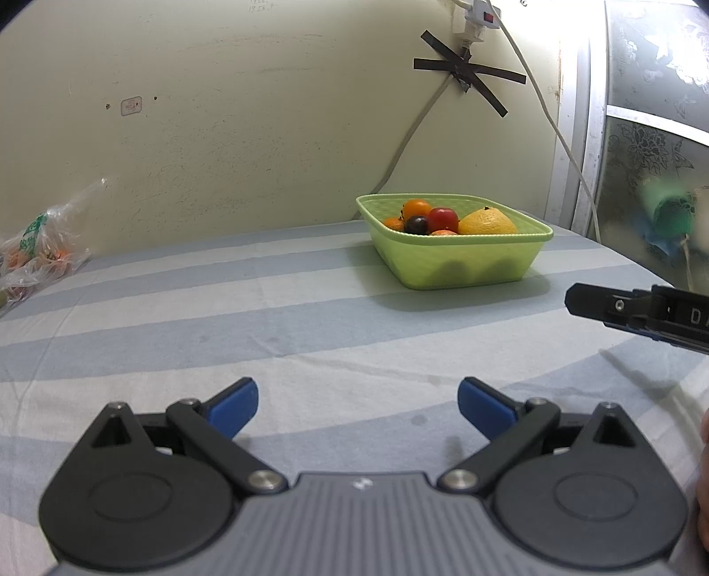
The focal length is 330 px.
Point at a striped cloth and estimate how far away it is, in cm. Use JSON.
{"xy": [266, 310], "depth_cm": 25.4}
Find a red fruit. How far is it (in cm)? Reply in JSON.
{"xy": [443, 218], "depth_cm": 28.5}
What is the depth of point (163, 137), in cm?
35.3
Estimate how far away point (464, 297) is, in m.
0.27
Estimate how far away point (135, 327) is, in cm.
23.0
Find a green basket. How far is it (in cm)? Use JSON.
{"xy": [457, 262], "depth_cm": 26.2}
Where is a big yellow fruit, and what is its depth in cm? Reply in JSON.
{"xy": [488, 223], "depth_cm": 27.4}
